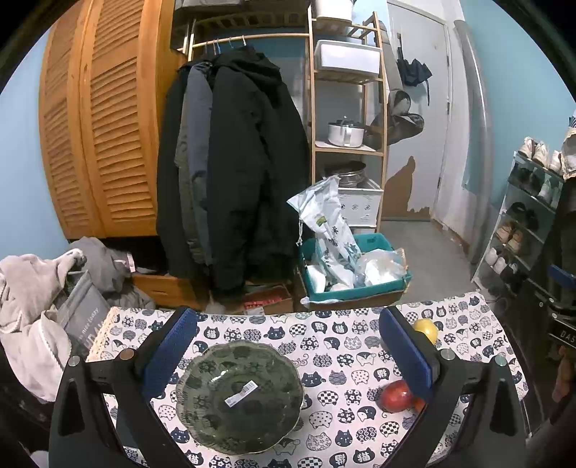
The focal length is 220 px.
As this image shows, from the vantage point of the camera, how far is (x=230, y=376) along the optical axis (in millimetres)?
400

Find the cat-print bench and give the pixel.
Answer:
(324, 338)

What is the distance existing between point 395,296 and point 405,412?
43.3 cm

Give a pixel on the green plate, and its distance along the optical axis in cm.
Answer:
(239, 396), 36.1 cm

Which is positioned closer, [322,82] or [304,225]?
[304,225]

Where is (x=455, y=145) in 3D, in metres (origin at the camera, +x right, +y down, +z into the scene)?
(1.421, -0.813, 1.312)

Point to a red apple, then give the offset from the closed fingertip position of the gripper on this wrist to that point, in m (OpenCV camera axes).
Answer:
(396, 396), offset (0.198, 0.241, 0.159)

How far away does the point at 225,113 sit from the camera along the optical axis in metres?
0.507

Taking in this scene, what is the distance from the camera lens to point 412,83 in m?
1.079

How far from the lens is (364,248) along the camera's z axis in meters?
0.866

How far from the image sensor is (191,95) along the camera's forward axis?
494 mm

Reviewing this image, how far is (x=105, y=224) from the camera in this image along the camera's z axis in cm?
70.5

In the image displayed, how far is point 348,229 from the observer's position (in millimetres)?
794

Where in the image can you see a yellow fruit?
(426, 329)

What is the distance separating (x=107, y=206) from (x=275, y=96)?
0.789 meters

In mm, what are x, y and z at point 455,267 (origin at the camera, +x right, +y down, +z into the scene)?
(1193, 175, 1222)

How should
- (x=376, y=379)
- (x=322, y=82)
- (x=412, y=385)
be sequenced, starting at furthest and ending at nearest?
(x=322, y=82) → (x=376, y=379) → (x=412, y=385)

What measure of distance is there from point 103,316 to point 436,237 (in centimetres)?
213.9

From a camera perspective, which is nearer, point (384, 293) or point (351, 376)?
point (351, 376)

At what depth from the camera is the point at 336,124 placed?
2.567 ft

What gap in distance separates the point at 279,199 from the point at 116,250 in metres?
0.828
